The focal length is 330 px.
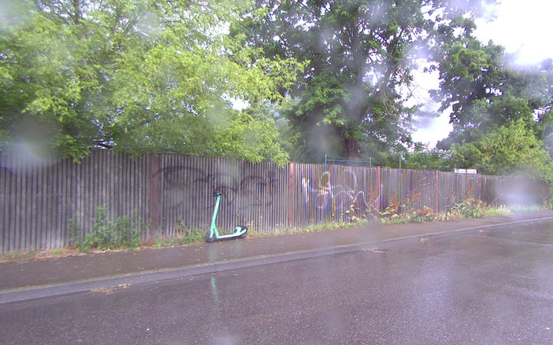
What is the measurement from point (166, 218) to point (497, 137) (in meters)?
25.9

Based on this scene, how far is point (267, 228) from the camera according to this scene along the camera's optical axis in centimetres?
959

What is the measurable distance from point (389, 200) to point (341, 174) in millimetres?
2428

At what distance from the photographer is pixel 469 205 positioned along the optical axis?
1465cm

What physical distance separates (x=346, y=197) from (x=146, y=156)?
670 cm

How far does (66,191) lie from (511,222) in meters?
15.3

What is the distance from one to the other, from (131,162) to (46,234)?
2.11m

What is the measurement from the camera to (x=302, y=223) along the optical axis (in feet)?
33.6

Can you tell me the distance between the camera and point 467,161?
28.2 meters

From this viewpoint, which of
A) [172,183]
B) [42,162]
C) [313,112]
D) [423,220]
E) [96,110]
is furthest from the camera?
[313,112]

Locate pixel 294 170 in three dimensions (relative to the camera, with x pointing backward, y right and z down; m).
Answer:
(-10.22, 0.56, -0.06)

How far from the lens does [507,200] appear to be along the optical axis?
18808 mm

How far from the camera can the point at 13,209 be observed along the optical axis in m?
6.58

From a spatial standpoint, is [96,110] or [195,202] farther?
[195,202]

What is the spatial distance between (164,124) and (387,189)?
9.10 metres

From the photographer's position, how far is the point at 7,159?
21.4ft

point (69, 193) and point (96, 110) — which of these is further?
point (69, 193)

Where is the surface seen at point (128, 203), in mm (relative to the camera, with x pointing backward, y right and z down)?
(-7610, -3365, 691)

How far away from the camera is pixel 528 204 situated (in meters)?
18.9

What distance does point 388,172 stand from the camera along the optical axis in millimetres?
12603

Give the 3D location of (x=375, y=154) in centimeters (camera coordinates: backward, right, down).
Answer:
(-4135, 1269, -219)

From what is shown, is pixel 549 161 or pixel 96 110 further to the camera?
pixel 549 161

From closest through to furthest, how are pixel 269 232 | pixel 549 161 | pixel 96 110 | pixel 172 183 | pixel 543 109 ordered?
pixel 96 110
pixel 172 183
pixel 269 232
pixel 549 161
pixel 543 109
